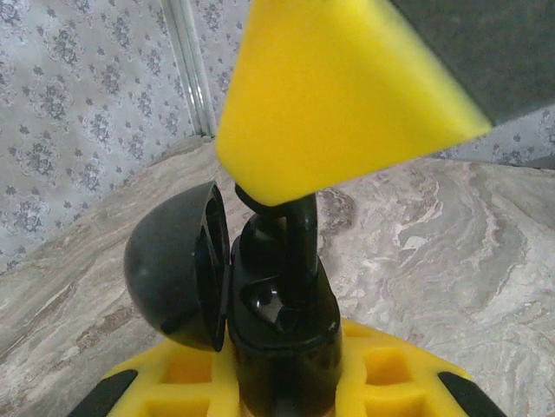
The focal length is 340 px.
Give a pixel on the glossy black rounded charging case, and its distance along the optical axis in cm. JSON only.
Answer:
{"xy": [282, 347], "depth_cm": 5.2}

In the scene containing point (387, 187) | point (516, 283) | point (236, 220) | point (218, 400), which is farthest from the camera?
point (387, 187)

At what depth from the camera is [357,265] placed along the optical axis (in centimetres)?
40.4

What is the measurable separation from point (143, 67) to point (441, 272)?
0.630 meters

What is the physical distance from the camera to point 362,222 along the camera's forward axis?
0.467 meters

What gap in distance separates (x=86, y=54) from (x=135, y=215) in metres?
0.275

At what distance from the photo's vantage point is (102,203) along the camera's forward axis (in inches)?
22.58

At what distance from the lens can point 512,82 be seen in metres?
0.037

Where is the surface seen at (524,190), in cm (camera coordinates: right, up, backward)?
(35.3, 2.7, -48.9)

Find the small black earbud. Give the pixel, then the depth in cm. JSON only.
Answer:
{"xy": [299, 232], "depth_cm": 6.3}

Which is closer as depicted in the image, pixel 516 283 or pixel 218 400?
pixel 218 400

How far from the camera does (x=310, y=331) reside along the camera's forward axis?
55 mm

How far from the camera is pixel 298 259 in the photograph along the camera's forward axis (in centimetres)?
6.4

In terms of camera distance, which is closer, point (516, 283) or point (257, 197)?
point (257, 197)

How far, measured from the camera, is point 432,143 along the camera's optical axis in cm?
4.0

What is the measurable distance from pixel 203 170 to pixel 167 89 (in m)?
0.228

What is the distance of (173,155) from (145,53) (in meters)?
0.201

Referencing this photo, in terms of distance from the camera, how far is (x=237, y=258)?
0.068 meters

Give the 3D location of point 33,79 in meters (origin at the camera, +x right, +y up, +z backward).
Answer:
(-0.354, 0.184, -0.479)
